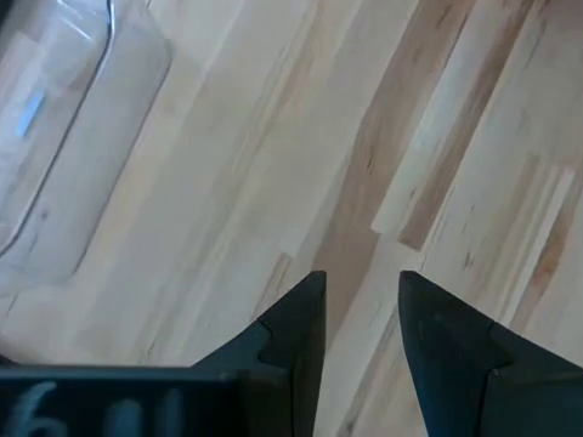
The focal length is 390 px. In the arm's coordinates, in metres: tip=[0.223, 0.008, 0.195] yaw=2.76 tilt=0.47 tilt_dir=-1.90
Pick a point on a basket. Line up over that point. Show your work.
Basket: at (50, 158)
Where the gripper would land: (352, 278)
Gap right in the image ≈ -0.253 m
Gap up in the image ≈ 0.101 m
Image right, in the arm's axes = (cos(yaw), sin(yaw)) = (cos(2.76), sin(2.76)) = (-0.928, 0.372)
Image up, in the arm's axes = (-sin(yaw), cos(yaw)) = (-0.372, -0.928)
Move = gap right × image right + gap up × image up = -0.253 × (-0.928, 0.372) + 0.101 × (-0.372, -0.928) = (0.197, -0.188) m
Goal = tip + move = (0.223, 0.008) + (0.197, -0.188) = (0.420, -0.180) m
Distance to move = √(0.197² + (-0.188)²) = 0.272 m
Lined up before moving (within 0.02 m)? 0.272 ≥ 0.02, so no
